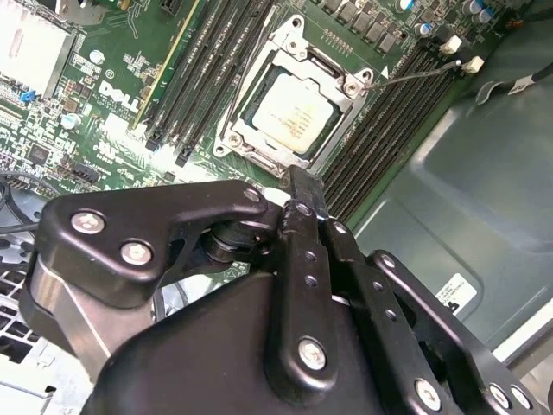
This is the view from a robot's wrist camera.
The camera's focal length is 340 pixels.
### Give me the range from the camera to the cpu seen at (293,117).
0.226 m.

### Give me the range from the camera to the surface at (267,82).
0.219 m.

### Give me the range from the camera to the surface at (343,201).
0.259 m.

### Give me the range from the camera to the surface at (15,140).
0.226 m.

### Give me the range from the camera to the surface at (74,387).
0.206 m.

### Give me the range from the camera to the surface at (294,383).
0.059 m.

